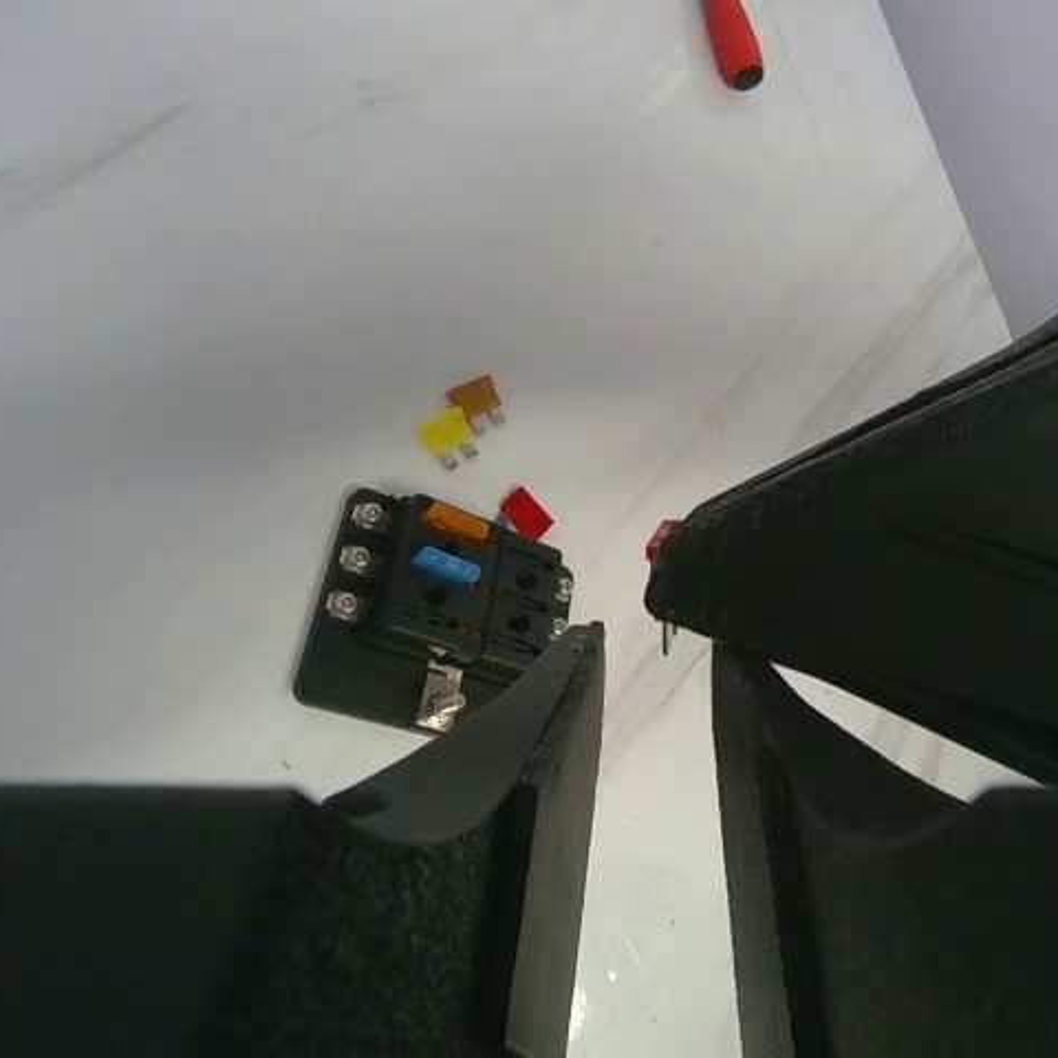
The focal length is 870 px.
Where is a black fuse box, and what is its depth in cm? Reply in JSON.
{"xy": [439, 605], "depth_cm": 26.2}
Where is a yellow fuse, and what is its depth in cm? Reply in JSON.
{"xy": [448, 430], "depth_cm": 30.4}
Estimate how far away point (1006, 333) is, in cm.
63.1
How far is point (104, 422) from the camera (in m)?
0.236
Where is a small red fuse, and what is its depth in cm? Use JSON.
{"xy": [521, 508], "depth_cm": 31.4}
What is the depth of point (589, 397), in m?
0.353
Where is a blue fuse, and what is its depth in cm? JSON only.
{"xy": [433, 560], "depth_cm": 25.7}
